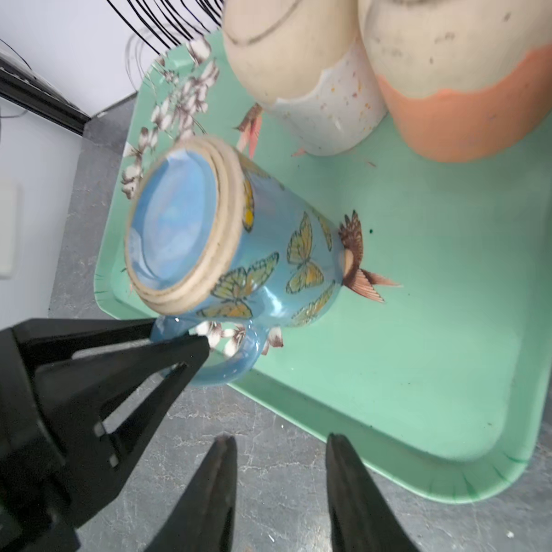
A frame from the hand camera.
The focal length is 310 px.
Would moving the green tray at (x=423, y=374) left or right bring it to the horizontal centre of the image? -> left
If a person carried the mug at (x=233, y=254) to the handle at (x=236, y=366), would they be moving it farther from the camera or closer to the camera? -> farther
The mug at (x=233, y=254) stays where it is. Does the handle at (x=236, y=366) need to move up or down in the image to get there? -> up
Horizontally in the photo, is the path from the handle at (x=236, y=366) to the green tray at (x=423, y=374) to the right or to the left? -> right
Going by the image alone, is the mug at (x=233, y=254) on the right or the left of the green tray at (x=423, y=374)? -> left
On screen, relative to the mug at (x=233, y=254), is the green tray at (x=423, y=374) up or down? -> down
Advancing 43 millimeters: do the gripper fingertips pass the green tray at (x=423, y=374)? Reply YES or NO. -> NO
